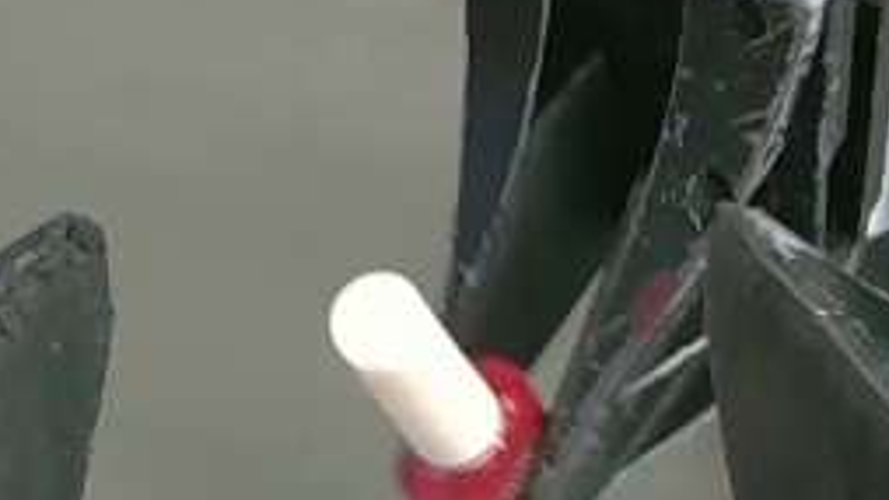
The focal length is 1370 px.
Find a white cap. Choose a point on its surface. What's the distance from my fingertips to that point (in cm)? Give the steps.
Where the fingertips would meet: at (401, 241), depth ≈ 14.9 cm
White cap: at (400, 351), depth ≈ 20.7 cm
Forward = object depth - fingertip depth = 20.7 - 14.9 = 5.8 cm
Right of the fingertips ≈ 0.0 cm
Down from the fingertips ≈ 2.4 cm
Total distance = √(forward² + right² + down²) = √(5.8² + 0.0² + 2.4²) = 6.3 cm
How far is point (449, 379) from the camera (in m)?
0.216
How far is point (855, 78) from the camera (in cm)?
23.8
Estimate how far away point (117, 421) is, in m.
0.586
